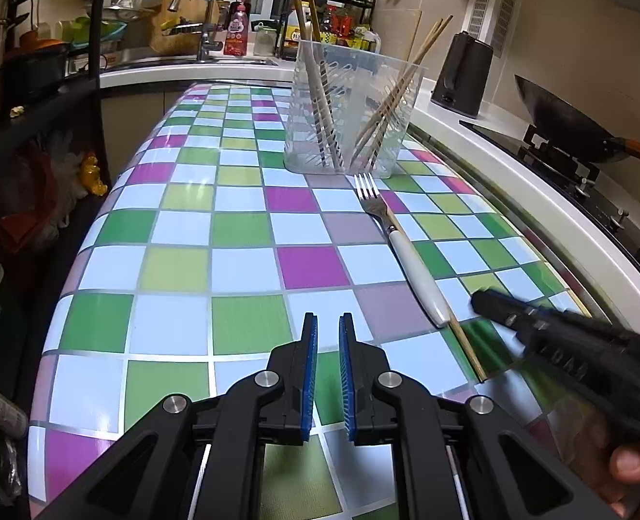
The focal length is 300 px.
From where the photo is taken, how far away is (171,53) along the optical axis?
0.95 metres

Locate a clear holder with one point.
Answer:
(353, 110)

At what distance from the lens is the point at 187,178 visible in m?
0.28

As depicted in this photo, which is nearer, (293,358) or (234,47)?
(293,358)

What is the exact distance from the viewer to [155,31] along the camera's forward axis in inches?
33.12

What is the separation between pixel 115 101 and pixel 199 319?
2.863ft

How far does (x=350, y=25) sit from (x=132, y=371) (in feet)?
4.78

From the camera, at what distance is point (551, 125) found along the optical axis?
43.5cm

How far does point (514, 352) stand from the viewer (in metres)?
0.19

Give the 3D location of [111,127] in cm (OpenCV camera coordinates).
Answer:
(-65.1, -39.9, 68.3)

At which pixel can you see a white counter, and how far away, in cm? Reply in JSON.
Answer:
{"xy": [513, 164], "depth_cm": 40.4}

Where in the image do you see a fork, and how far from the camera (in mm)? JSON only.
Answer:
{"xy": [396, 241], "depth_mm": 252}

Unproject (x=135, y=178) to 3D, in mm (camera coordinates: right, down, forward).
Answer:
(-200, -85, 268)

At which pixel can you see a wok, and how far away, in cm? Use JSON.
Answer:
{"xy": [565, 118], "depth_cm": 38.2}

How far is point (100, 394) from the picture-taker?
115 millimetres

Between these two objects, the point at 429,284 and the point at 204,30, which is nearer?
the point at 429,284

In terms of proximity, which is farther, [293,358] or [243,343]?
[243,343]

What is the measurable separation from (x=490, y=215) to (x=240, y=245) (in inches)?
12.44

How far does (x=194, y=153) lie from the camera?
1.084ft

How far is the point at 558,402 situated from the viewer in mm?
151

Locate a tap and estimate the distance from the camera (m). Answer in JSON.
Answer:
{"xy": [205, 26], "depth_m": 0.859}

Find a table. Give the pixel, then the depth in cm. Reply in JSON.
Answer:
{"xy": [242, 227], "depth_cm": 24.4}

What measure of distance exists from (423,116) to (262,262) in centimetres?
52.2
